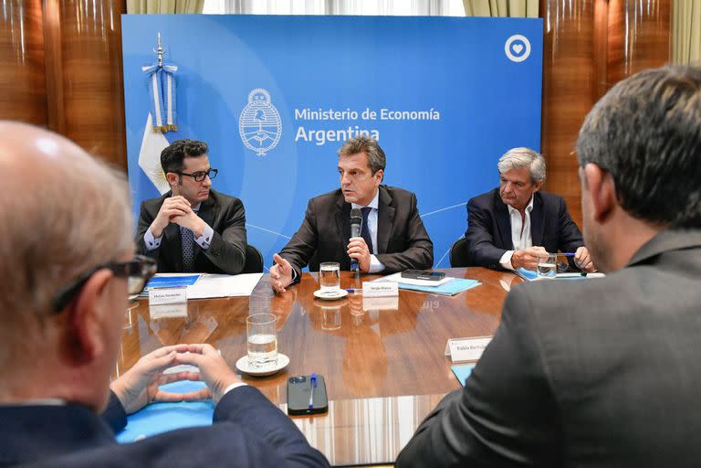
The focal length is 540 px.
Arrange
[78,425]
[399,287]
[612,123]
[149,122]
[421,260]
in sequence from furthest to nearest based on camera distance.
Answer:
[149,122] > [421,260] > [399,287] > [612,123] > [78,425]

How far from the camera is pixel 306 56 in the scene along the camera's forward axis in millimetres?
4500

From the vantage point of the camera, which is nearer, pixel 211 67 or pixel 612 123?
pixel 612 123

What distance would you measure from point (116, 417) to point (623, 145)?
4.03 ft

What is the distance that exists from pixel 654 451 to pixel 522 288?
0.94 feet

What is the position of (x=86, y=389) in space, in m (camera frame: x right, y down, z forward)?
(-0.32, 0.19, 0.65)

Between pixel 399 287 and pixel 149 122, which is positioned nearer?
pixel 399 287

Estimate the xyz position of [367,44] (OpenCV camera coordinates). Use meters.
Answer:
(0.14, -1.59, 4.52)

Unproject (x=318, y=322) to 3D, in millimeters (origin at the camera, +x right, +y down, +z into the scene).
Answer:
(-126, 343, 2096)

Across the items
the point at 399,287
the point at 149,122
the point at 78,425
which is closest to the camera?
the point at 78,425

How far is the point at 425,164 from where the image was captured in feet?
15.4

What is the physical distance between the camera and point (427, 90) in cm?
462

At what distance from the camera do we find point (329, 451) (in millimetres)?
1177

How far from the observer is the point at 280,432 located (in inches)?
40.6

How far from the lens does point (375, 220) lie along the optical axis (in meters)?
3.50

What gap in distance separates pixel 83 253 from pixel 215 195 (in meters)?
3.03

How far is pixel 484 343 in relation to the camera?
169cm

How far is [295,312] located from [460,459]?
4.51ft

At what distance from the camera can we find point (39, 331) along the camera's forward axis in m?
0.59

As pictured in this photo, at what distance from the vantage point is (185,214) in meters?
2.94

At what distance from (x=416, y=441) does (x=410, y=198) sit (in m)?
2.59

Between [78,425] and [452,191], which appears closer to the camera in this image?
[78,425]

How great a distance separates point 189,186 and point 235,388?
2371mm
